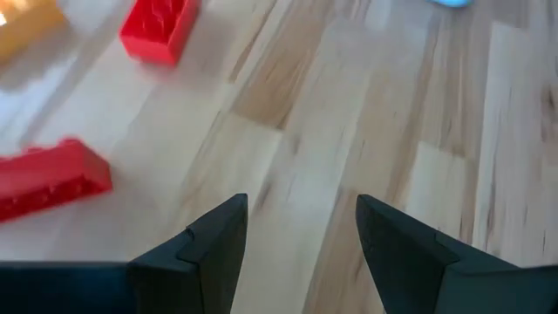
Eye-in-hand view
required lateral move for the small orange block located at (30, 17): left
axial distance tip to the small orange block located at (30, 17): 0.10 meters
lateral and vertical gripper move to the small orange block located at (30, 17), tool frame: left 0.17 meters / up 0.08 meters
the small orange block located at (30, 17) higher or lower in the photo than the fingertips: higher
